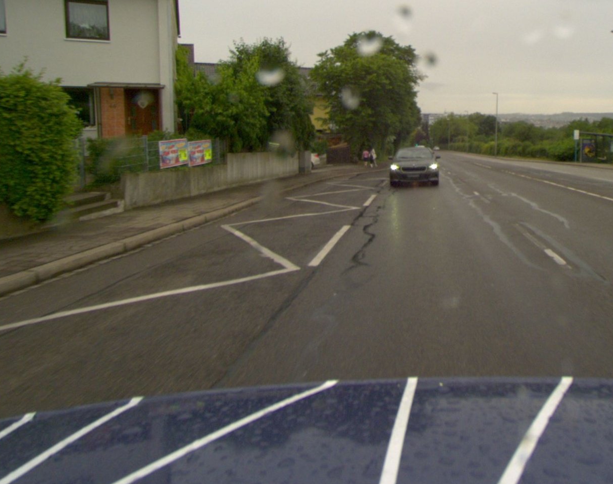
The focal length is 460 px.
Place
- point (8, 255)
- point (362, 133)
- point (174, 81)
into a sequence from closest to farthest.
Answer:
point (8, 255) < point (174, 81) < point (362, 133)

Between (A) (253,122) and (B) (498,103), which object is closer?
(A) (253,122)

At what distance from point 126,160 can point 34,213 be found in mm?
2772

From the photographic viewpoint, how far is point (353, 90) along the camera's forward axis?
31518mm

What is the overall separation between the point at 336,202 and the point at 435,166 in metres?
5.61

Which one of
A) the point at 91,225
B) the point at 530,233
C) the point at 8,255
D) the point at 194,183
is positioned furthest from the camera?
the point at 194,183

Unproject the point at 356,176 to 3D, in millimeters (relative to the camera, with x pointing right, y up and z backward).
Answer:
(2785, 3461, -24559)

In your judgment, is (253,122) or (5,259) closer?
(5,259)

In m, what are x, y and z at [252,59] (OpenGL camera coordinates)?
(-1.94, 6.83, -17.16)

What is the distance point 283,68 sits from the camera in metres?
18.0

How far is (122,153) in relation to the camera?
11395mm

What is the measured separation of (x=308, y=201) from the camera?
46.5 ft

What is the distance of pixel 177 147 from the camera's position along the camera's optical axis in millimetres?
13461

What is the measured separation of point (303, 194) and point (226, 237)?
764 cm

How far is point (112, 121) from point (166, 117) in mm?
1544

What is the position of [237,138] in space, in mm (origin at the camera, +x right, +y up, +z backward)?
(-2267, 3620, -16551)

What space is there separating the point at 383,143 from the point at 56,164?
3642 cm

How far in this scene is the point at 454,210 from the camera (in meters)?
10.8

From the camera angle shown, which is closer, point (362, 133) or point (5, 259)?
point (5, 259)

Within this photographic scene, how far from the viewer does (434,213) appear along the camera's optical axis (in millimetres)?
10601

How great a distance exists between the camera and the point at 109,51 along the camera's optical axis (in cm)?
1514

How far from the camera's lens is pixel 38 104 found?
868 cm

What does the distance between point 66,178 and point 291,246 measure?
4296mm
